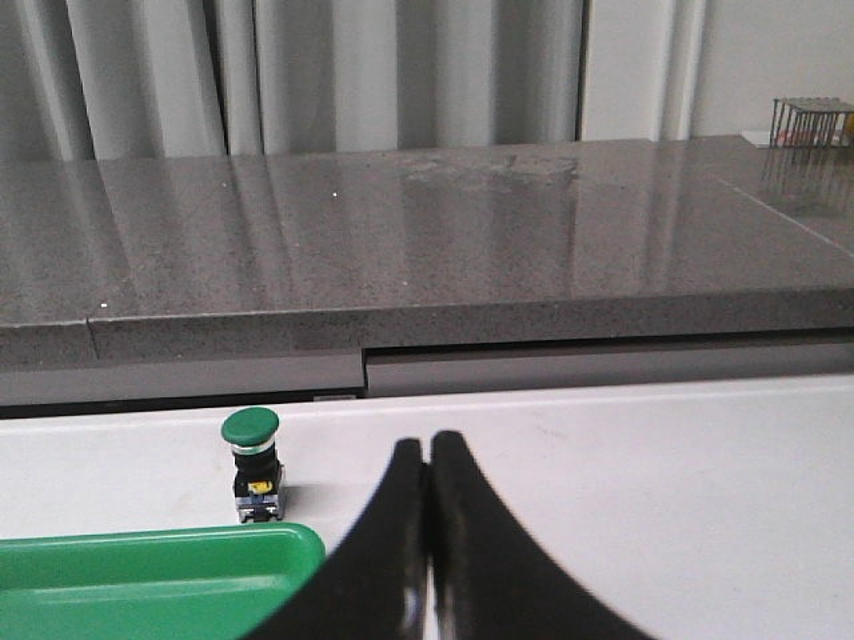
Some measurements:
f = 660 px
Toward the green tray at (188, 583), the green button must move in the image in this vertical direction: down.
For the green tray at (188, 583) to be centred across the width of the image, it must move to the right.
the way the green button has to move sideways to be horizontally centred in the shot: right.
